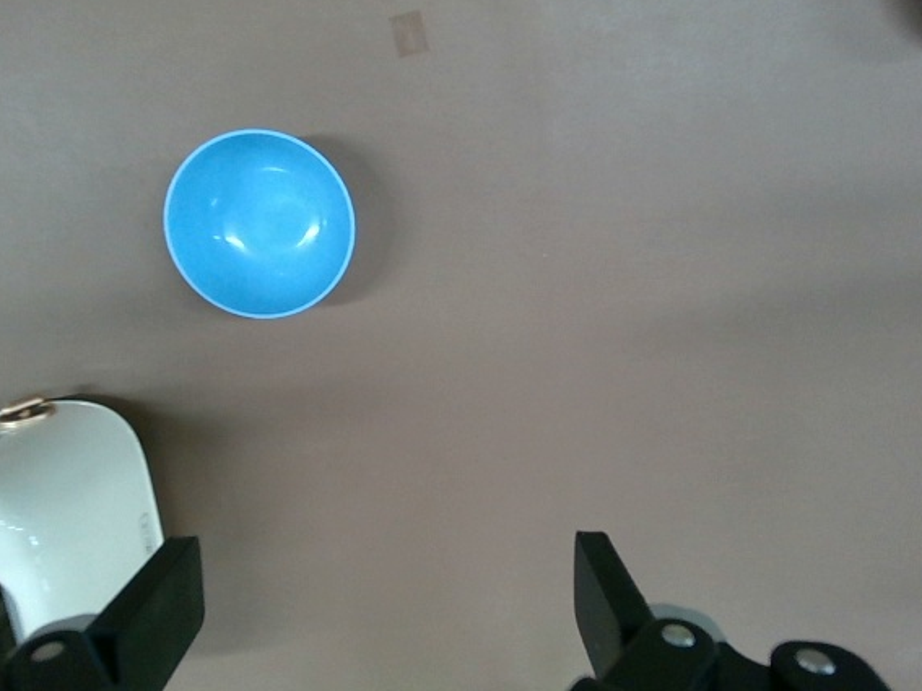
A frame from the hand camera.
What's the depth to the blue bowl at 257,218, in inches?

19.3in

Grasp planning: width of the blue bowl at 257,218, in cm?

13.2cm

